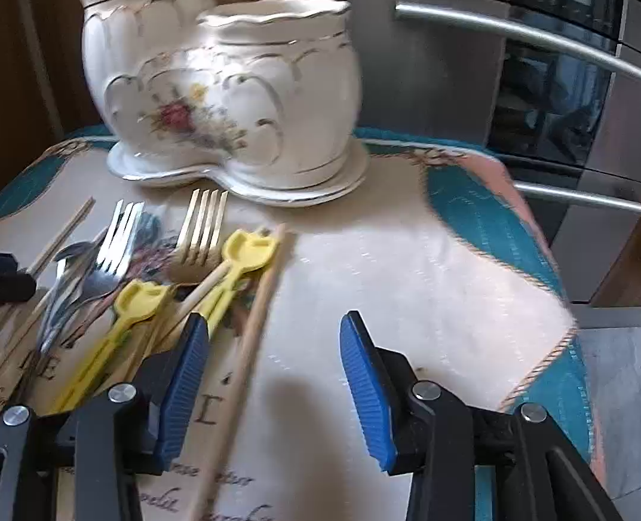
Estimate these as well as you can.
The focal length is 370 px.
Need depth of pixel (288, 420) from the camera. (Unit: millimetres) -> About 132 millimetres.
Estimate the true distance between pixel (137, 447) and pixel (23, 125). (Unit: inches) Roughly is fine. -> Close to 23 inches.
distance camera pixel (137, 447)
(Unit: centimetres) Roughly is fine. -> It's roughly 6 centimetres from the lens.
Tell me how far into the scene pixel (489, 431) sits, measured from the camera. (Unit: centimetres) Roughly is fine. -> 7 centimetres from the camera.
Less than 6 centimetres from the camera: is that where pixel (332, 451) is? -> No
